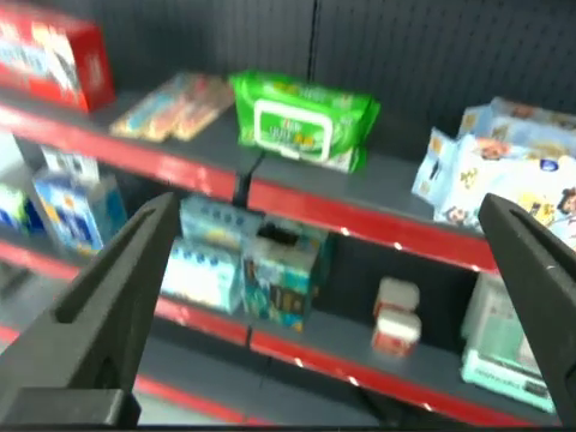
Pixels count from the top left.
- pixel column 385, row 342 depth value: 0.77 m.
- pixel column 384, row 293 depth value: 0.81 m.
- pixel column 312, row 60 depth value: 0.74 m.
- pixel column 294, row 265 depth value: 0.71 m.
